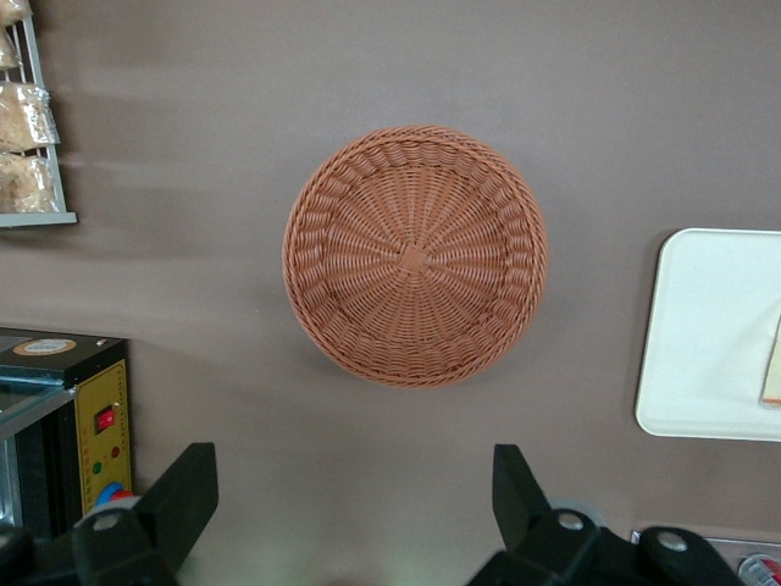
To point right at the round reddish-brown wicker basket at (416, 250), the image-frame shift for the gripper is up.
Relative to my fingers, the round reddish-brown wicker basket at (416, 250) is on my right.
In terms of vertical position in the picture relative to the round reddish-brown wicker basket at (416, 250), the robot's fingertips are further down.
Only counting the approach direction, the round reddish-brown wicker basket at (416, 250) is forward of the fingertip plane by 41.4 cm.
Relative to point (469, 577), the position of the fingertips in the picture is higher.
